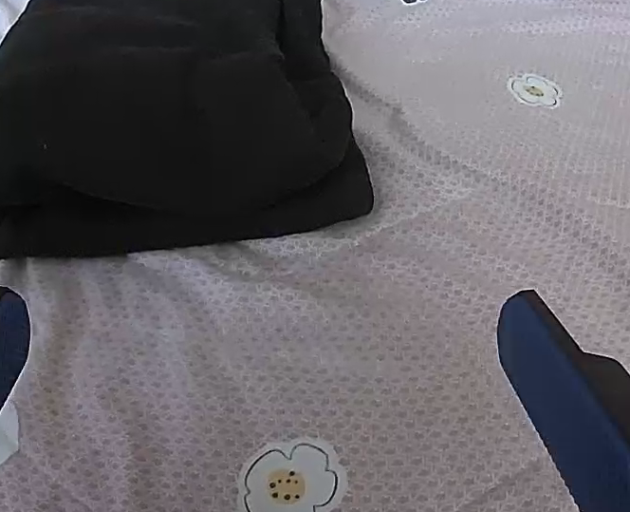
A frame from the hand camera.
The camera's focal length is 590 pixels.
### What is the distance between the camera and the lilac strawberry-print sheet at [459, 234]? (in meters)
0.247 meters

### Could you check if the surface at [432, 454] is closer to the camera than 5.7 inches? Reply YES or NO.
NO

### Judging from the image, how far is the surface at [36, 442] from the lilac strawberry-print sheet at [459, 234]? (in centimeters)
18.9 centimeters

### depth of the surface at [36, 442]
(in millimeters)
192 millimeters

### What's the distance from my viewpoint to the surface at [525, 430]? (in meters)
0.187 meters

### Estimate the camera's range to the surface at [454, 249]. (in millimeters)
242 millimeters

